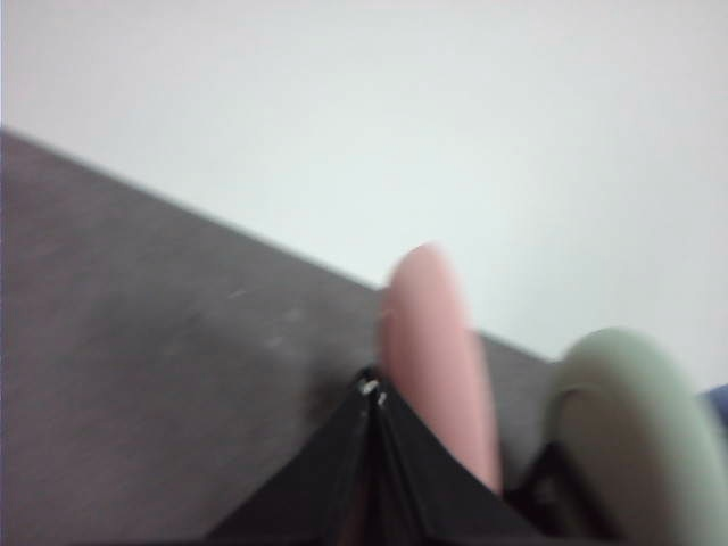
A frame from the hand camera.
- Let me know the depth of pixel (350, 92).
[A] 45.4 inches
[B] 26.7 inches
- B
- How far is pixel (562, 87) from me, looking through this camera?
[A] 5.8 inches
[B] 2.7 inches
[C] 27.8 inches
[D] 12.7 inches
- C
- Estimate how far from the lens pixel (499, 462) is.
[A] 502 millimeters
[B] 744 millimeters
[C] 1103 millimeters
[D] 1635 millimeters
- A
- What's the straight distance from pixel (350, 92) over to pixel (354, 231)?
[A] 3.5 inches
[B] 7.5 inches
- B
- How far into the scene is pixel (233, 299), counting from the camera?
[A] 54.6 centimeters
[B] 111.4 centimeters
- A
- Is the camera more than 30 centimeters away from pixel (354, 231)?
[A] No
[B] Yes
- B
